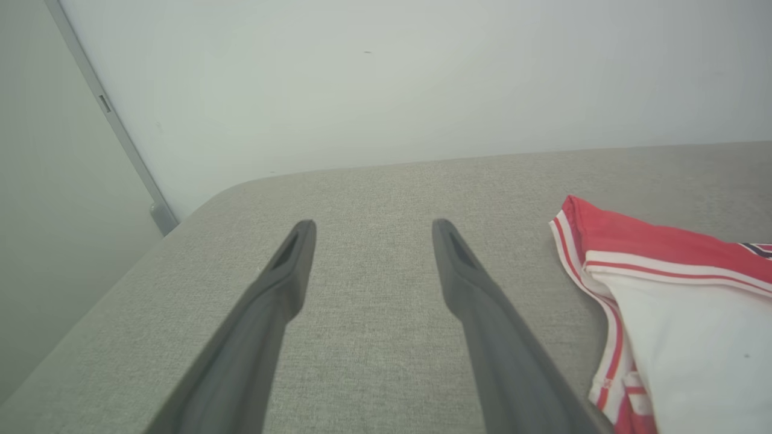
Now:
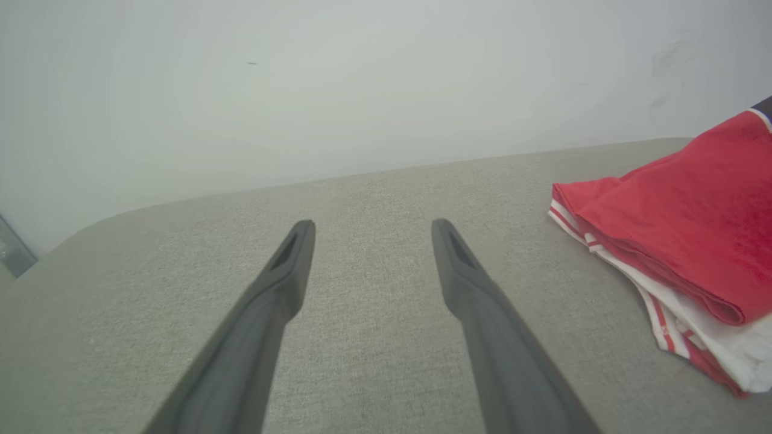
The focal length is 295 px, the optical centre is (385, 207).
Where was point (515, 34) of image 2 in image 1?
[637, 18]
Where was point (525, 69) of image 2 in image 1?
[645, 56]
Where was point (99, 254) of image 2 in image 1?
[248, 208]
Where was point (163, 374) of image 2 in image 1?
[322, 299]
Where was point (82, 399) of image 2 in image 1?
hidden
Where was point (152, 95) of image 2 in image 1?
[281, 81]
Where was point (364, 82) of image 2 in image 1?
[470, 69]
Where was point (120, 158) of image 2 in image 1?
[249, 135]
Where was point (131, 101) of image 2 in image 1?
[263, 86]
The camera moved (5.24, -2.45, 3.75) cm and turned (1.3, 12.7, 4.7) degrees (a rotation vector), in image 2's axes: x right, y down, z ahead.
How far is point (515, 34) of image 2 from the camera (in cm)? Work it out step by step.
In image 1: (637, 18)
Lens distortion: too large to triangulate
Estimated depth ≈ 53.6 cm
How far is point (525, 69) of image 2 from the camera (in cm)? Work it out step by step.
In image 1: (645, 56)
Lens distortion: too large to triangulate
Estimated depth ≈ 57.1 cm
